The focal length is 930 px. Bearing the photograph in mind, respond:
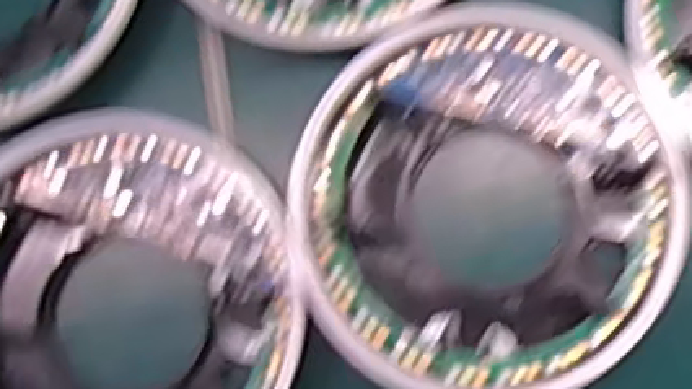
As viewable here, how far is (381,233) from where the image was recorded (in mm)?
333

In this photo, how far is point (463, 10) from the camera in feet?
1.074

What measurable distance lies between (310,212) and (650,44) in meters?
0.133

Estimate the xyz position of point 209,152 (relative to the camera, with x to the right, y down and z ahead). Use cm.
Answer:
(-4.7, -1.5, 33.7)

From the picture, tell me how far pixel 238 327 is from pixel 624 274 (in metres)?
0.135

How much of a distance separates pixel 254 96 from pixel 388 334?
0.349 ft

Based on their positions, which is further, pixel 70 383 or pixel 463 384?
pixel 70 383

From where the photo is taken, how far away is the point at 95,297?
355 millimetres

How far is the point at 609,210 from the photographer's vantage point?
0.320 metres

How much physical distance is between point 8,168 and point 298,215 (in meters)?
0.096

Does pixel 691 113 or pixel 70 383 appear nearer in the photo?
pixel 691 113

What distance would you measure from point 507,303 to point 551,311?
0.016m

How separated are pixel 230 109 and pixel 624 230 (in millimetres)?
152

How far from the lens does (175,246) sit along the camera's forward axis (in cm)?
33.3

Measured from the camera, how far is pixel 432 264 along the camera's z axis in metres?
0.332

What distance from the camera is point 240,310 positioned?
0.337m

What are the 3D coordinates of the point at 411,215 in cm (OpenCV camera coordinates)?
(2.4, 0.7, 33.5)

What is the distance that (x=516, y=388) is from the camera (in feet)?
1.039

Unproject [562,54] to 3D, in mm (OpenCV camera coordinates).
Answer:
(78, -50, 327)

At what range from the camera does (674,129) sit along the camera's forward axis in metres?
0.313
